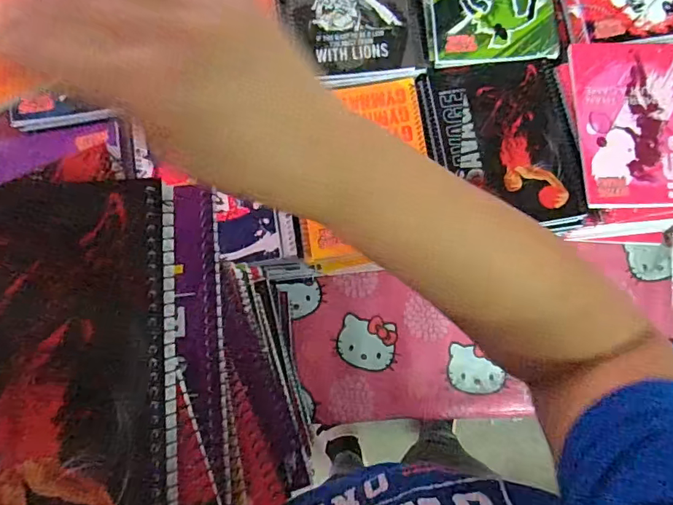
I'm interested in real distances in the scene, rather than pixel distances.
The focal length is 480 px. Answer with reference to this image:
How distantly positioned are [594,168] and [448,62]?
0.209 meters

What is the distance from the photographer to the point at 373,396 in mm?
650

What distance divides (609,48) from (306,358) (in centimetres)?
54.3

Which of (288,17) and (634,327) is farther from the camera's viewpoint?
(288,17)

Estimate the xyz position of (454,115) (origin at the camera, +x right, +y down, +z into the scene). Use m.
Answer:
(0.138, -0.160, 0.549)

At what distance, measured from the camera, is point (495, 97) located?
1.803 feet

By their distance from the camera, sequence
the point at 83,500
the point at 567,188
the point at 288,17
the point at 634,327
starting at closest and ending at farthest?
the point at 83,500 → the point at 634,327 → the point at 567,188 → the point at 288,17

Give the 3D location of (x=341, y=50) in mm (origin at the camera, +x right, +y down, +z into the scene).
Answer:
(7, -241, 572)

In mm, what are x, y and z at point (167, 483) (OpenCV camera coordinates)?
(-76, 106, 225)

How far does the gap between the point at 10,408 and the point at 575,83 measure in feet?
1.941

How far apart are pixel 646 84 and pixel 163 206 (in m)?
0.559

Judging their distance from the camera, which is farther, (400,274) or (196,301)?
(196,301)

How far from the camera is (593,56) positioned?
54.0 centimetres

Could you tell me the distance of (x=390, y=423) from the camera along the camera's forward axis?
1.374m

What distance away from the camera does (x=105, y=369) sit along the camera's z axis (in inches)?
9.27

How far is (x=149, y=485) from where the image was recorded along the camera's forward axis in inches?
8.87

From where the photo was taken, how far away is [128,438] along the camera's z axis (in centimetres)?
23.0

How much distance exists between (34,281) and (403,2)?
1.688ft

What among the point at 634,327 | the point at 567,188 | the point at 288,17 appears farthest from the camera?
the point at 288,17

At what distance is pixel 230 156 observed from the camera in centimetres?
21.1

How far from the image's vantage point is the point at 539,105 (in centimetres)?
54.4

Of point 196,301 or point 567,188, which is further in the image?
point 567,188

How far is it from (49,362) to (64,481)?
0.055 metres
